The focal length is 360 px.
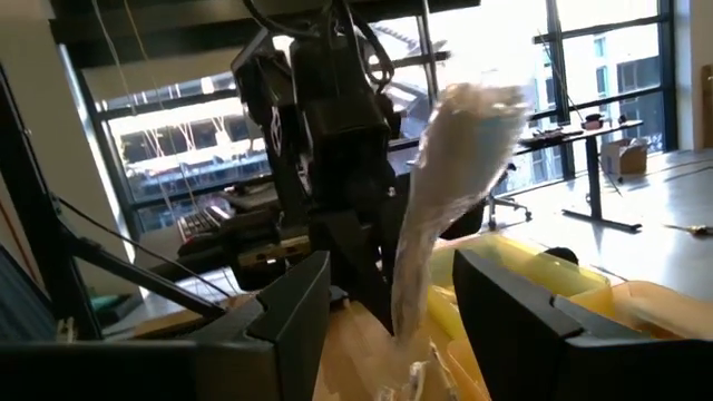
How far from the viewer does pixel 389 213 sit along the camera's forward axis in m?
0.23

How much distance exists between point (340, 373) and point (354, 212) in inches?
12.23

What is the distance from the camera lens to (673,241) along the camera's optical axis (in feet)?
7.83

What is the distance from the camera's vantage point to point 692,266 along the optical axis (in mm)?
2044

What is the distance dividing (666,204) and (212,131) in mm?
3943

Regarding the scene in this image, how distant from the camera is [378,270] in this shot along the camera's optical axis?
0.21m

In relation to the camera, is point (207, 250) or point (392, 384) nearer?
point (392, 384)

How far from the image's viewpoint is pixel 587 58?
410.2cm

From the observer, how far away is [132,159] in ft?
10.13

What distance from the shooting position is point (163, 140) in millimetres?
3126

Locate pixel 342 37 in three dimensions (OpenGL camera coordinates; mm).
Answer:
(-16, 123, -272)

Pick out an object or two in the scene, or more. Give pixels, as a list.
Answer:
- desk (591,139)

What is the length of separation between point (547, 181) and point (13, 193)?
4473 millimetres

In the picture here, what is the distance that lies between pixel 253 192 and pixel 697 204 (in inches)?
135.67

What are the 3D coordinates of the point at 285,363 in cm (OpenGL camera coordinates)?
(-1.4, -2.9, -6.3)

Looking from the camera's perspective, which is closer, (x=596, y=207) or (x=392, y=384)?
(x=392, y=384)

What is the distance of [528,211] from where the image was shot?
11.602 feet

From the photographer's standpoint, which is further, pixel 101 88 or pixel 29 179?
pixel 101 88
